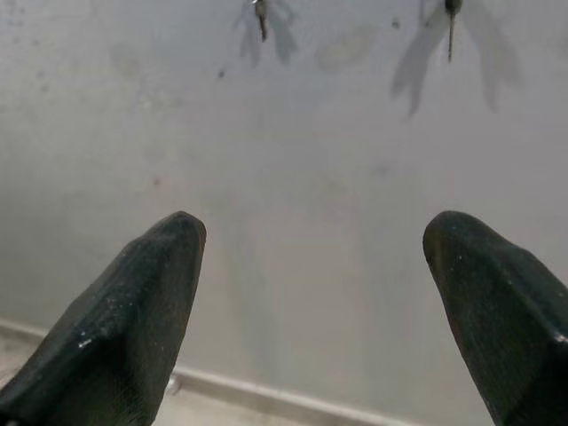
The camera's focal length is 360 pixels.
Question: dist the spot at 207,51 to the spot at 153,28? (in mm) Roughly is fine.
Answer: 91mm

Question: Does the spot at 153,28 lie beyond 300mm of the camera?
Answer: yep

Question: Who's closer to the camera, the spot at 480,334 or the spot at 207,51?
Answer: the spot at 480,334

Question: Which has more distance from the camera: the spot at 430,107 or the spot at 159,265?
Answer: the spot at 430,107

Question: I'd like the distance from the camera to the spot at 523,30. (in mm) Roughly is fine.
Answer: 384mm

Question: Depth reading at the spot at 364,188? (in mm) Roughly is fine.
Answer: 516mm

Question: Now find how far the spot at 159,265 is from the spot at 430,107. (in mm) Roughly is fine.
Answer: 449mm

